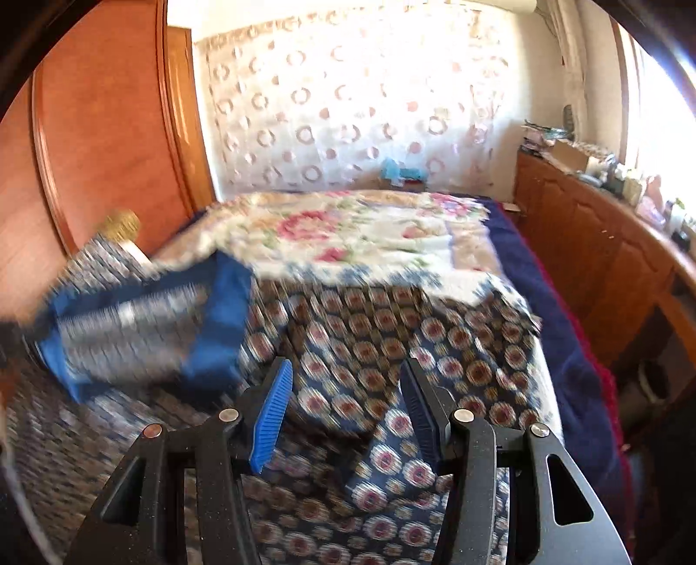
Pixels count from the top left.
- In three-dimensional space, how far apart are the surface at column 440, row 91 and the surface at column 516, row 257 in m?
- 1.34 m.
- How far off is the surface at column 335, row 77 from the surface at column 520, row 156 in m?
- 1.42 m.
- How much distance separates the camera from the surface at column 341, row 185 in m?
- 1.91 m.
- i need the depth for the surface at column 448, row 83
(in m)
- 1.28 m.
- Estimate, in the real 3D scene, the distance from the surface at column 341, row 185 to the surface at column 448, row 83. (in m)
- 1.12 m.
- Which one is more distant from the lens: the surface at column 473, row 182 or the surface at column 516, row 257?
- The surface at column 473, row 182.
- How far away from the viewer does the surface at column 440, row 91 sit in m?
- 1.34 m.
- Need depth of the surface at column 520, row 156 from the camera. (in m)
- 1.47 m.
